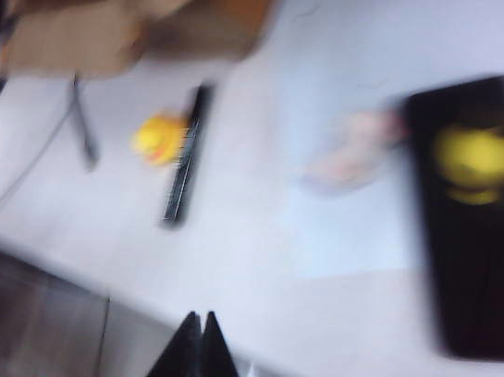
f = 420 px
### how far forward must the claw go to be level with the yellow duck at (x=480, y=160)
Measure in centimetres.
11.9 cm

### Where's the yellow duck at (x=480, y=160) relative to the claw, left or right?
Right

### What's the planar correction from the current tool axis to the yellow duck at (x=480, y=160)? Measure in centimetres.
12.5 cm to the right; 3.1 cm down

